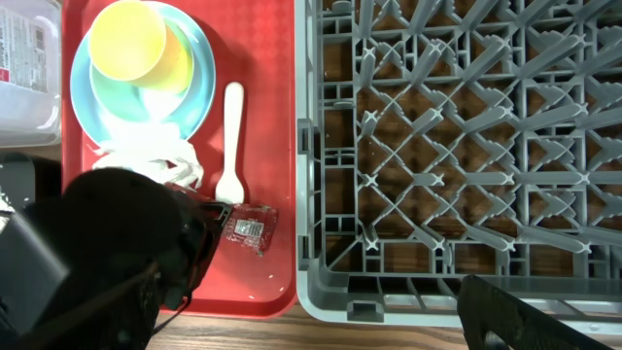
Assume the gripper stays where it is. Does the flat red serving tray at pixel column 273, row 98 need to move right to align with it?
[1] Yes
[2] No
[1] Yes
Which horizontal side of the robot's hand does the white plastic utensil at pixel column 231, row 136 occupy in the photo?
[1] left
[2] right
[1] left
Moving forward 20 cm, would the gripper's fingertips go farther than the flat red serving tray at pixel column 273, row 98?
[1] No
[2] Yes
[1] No
